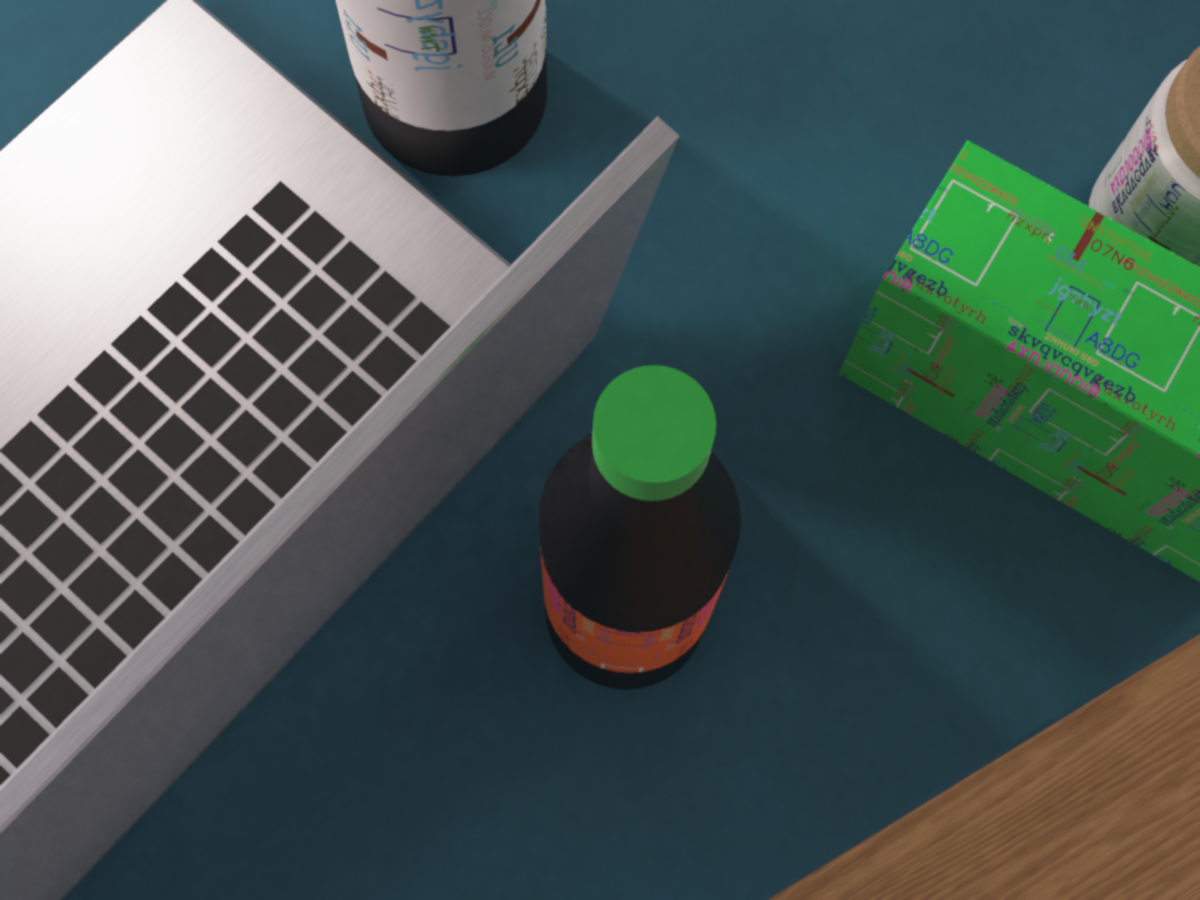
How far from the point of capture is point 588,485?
462 millimetres

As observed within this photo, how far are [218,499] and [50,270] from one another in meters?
0.12

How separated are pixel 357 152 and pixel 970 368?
256mm

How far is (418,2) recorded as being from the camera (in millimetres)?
561

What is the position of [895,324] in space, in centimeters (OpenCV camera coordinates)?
(10.4, -4.4, 59.6)

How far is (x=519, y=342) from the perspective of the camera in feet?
1.65

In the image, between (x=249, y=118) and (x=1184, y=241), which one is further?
(x=249, y=118)

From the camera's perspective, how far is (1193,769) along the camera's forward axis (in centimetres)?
151.1

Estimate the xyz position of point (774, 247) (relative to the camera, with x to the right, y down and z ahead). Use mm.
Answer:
(70, -81, 679)

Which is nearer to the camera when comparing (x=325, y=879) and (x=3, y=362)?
(x=325, y=879)

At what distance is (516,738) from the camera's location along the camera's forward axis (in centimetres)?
62.2

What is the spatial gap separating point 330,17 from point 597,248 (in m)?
0.27

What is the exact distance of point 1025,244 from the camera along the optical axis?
0.57 metres

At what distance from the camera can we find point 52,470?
635 mm

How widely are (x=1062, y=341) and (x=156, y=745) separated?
1.039 ft

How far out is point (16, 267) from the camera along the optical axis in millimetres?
659

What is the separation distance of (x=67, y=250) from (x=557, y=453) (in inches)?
8.13

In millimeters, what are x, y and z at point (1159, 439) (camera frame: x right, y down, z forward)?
(184, -3, 559)

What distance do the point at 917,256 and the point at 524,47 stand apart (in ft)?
0.54

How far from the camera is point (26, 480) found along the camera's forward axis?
0.63 metres

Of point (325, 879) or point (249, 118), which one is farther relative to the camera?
point (249, 118)
